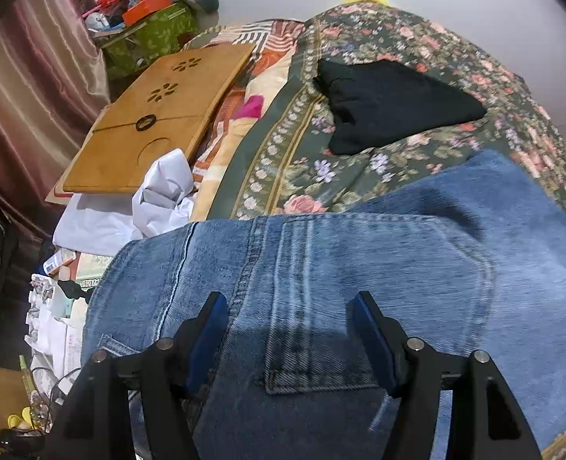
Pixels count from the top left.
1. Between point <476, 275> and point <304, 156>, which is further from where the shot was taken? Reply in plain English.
As for point <304, 156> and point <476, 275>, the farther away is point <304, 156>.
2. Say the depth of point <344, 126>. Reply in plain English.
Point <344, 126> sits 0.271 m from the camera.
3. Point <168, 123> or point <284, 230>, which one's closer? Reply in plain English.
Weighing point <284, 230> against point <168, 123> for camera distance, the nearer is point <284, 230>.
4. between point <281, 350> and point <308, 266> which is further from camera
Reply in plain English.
Of point <281, 350> and point <308, 266>, the one farther from the camera is point <308, 266>.
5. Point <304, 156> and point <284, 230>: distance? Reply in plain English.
A straight line from point <304, 156> to point <284, 230> would be 0.140 m long.
